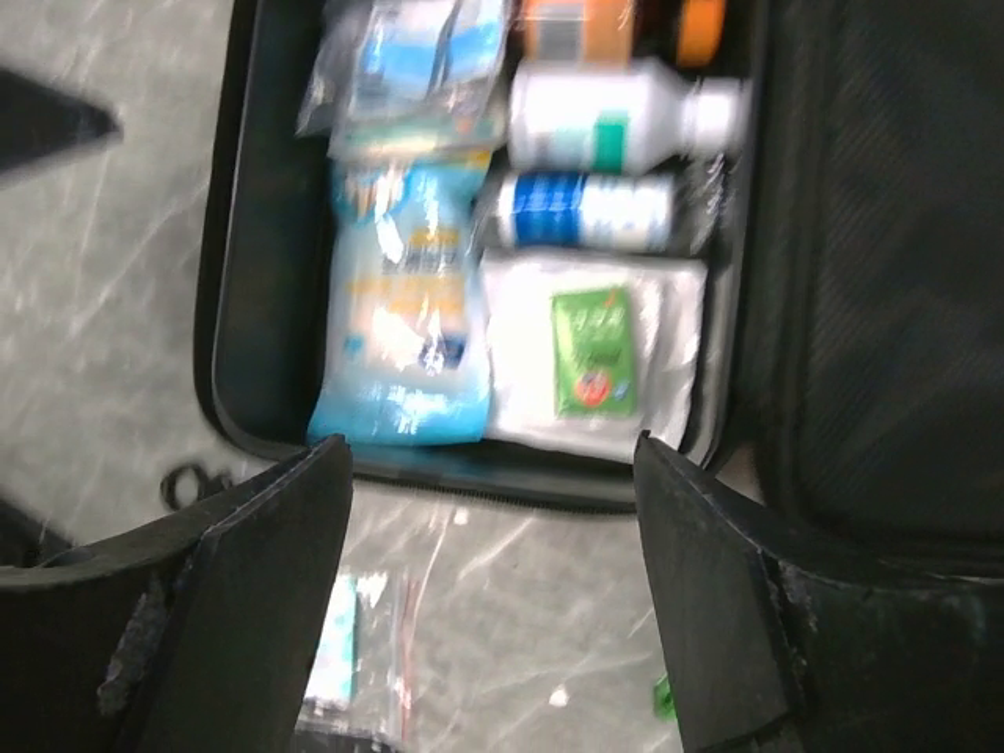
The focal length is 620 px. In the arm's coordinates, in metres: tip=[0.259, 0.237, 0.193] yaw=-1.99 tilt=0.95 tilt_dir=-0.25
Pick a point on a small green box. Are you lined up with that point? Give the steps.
Small green box: at (593, 338)
Going straight down, the gripper lands at: (578, 427)
Error right in the picture ~ 0.010 m
Error up in the picture ~ 0.042 m
Picture right, in the arm's axes = (cos(yaw), sin(yaw)) = (cos(-1.99), sin(-1.99)) = (-0.407, -0.913)
Picture up, in the arm's axes = (-sin(yaw), cos(yaw)) = (0.913, -0.407)
Move = error right * picture right + error up * picture up = 0.010 * (-0.407, -0.913) + 0.042 * (0.913, -0.407) = (0.034, -0.026) m
Goal = tip + move = (0.259, 0.237) + (0.034, -0.026) = (0.293, 0.211) m
Distance to move = sqrt(0.034**2 + (-0.026)**2) = 0.043 m
Lined up (within 0.02 m)? 0.043 >= 0.02, so no
